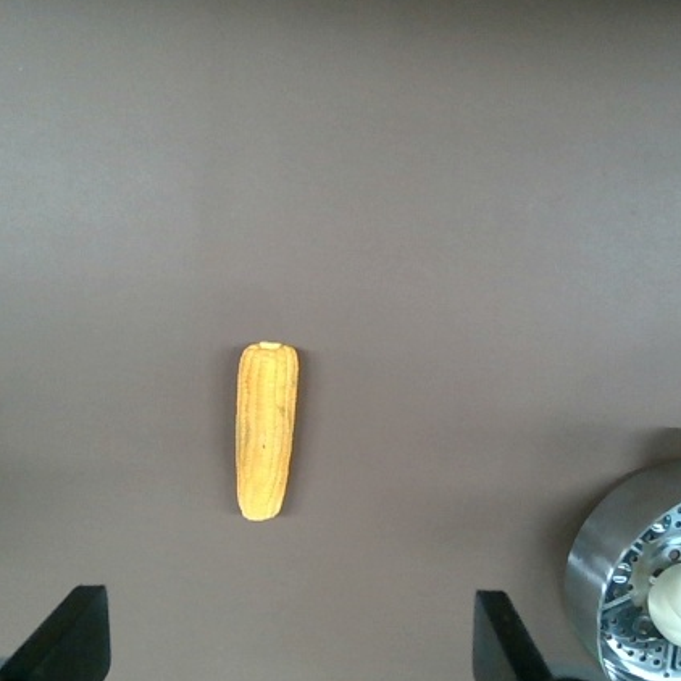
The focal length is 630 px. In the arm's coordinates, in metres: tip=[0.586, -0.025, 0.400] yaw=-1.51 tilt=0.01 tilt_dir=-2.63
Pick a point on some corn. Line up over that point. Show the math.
Corn: at (267, 375)
Spot straight below the gripper: (319, 389)
Error right in the image: about -0.042 m
Error up in the image: about 0.018 m
Image right, in the arm's axes = (cos(yaw), sin(yaw)) = (cos(-1.51), sin(-1.51)) = (0.061, -0.998)
Image up, in the arm's axes = (-sin(yaw), cos(yaw)) = (0.998, 0.061)
Move = error right * image right + error up * image up = -0.042 * (0.061, -0.998) + 0.018 * (0.998, 0.061) = (0.015, 0.043) m
New position = tip + move = (0.586, -0.025) + (0.015, 0.043) = (0.601, 0.018) m
Distance to move = sqrt(0.015^2 + 0.043^2) = 0.046 m
Lined up already (within 0.02 m)? 0.046 >= 0.02, so no
